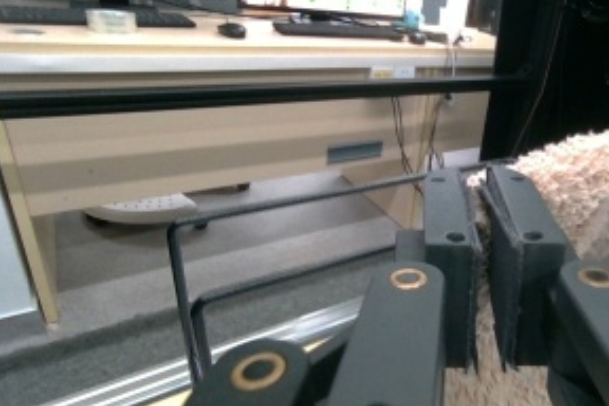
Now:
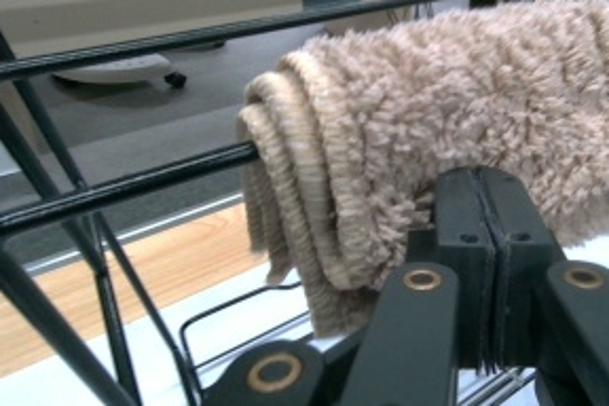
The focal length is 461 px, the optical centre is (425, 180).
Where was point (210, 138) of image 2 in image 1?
[225, 279]
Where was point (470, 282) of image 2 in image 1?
on the gripper
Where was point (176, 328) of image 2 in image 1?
out of view
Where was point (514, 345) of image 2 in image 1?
on the gripper
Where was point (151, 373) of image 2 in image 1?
out of view
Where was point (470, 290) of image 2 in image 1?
on the gripper
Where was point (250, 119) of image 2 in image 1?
hidden
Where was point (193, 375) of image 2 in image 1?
out of view
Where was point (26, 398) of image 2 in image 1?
out of view
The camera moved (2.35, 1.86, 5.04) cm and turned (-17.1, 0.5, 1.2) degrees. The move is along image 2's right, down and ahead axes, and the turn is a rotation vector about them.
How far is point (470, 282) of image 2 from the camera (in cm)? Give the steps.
In image 1: it moves with the camera, so can't triangulate
Depth ≈ 7.7 cm
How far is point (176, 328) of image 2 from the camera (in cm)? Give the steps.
In image 1: out of view, so can't triangulate
Depth ≈ 33.4 cm
